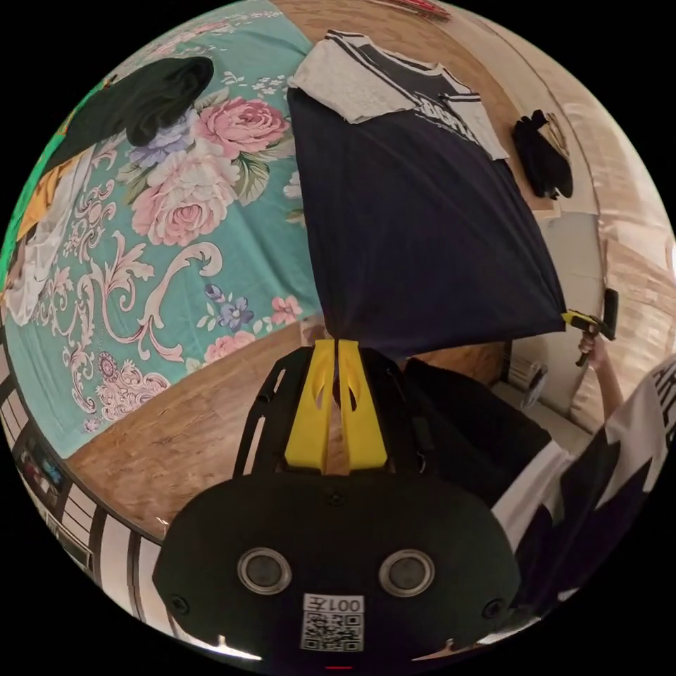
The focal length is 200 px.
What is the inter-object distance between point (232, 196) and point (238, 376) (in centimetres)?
75.9

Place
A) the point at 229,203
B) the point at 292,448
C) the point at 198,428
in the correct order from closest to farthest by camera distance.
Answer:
1. the point at 292,448
2. the point at 229,203
3. the point at 198,428

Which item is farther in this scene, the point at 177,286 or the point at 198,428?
the point at 198,428

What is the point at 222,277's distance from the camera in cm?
19.0

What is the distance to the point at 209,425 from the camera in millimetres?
794

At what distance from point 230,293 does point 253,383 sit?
704 millimetres

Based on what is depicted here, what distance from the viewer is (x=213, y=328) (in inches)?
8.04

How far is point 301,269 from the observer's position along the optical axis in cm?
21.7

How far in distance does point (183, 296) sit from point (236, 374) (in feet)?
2.226

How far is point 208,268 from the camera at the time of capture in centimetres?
18.1

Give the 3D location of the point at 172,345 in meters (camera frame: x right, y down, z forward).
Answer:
(-0.206, 0.001, 0.190)

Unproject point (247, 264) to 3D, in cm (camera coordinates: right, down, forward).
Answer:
(-10.3, -8.9, 19.5)

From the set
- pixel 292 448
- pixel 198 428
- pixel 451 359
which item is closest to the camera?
pixel 292 448

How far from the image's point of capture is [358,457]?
0.208 feet

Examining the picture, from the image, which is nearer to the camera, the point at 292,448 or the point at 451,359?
the point at 292,448

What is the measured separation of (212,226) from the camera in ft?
0.549

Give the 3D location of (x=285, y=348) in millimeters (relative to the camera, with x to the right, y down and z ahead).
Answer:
(-234, 18, 820)

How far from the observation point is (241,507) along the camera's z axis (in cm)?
4.1

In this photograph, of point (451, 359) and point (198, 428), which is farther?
point (451, 359)

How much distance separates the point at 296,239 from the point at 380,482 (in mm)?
230

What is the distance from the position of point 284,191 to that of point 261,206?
3.1cm

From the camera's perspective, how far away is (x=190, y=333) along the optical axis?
7.69 inches
